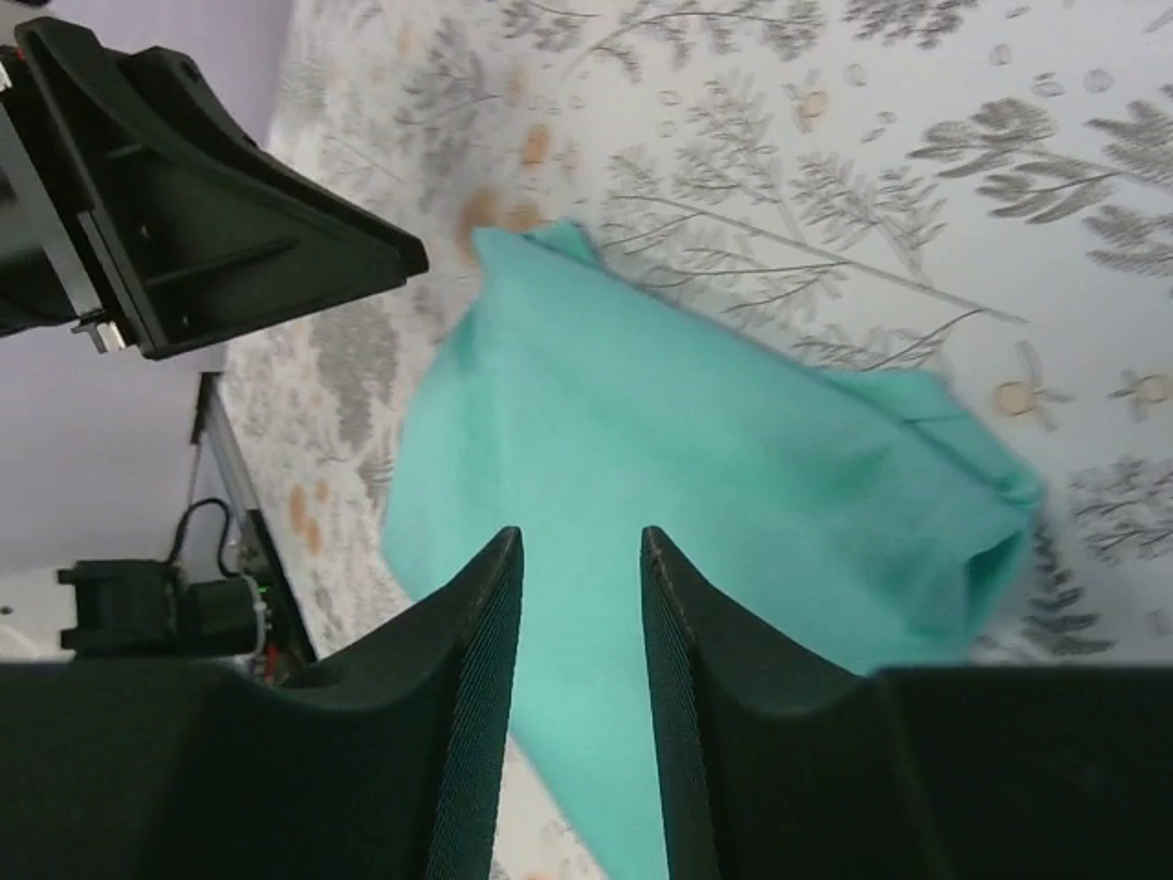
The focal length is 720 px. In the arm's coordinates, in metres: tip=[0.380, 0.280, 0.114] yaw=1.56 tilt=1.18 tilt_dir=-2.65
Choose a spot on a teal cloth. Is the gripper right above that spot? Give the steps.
Teal cloth: at (589, 413)
Where the gripper would land: (780, 531)
Gap right in the picture ≈ -0.071 m
Gap up in the picture ≈ 0.038 m
Picture right, in the arm's axes = (cos(yaw), sin(yaw)) = (cos(1.56), sin(1.56)) = (0.011, 1.000)
Picture up, in the arm's axes = (-sin(yaw), cos(yaw)) = (-1.000, 0.011)
Move = gap right × picture right + gap up × picture up = -0.071 × (0.011, 1.000) + 0.038 × (-1.000, 0.011) = (-0.039, -0.071) m
Goal = tip + move = (0.380, 0.280) + (-0.039, -0.071) = (0.341, 0.209) m
Length of the move = √((-0.039)² + (-0.071)²) = 0.081 m
Lined up (within 0.02 m)? 0.081 ≥ 0.02, so no
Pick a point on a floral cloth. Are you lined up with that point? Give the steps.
Floral cloth: at (882, 184)
Where the gripper would land: (780, 531)
Gap right in the picture ≈ 0.021 m
Gap up in the picture ≈ 0.096 m
Picture right, in the arm's axes = (cos(yaw), sin(yaw)) = (cos(1.56), sin(1.56)) = (0.011, 1.000)
Picture up, in the arm's axes = (-sin(yaw), cos(yaw)) = (-1.000, 0.011)
Move = gap right × picture right + gap up × picture up = 0.021 × (0.011, 1.000) + 0.096 × (-1.000, 0.011) = (-0.096, 0.022) m
Goal = tip + move = (0.380, 0.280) + (-0.096, 0.022) = (0.284, 0.302) m
Length of the move = √((-0.096)² + 0.022²) = 0.098 m
Lined up (within 0.02 m)? 0.098 ≥ 0.02, so no
